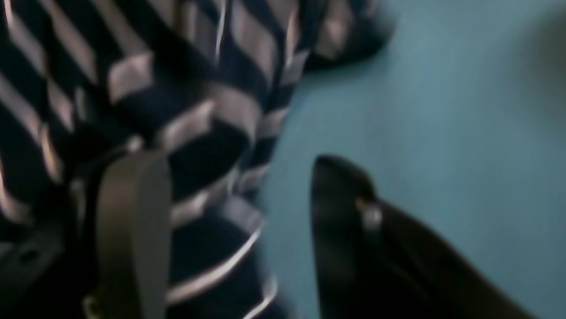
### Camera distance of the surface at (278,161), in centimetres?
I'd estimate 25.5 centimetres.

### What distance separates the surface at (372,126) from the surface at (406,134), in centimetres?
1.7 centimetres or so.

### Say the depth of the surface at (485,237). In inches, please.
It's 9.0 inches away.

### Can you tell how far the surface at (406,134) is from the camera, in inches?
10.0 inches or so.

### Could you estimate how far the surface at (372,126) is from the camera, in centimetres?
That's 25.8 centimetres.

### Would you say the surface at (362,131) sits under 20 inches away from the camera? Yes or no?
yes

